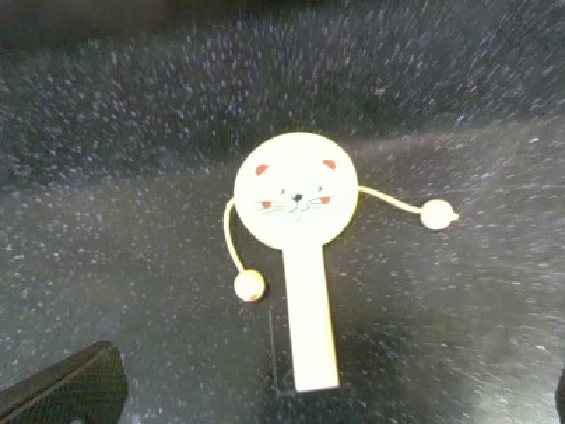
Query: Turn the picture a quarter turn clockwise: would the wooden rattle drum seen at x=301, y=262 be above or below the small bead seen at x=434, y=216?
Result: above
Query: If you cut the picture in two and binned the half without the small bead seen at x=434, y=216, which half, left or right, did you bin?
Result: left
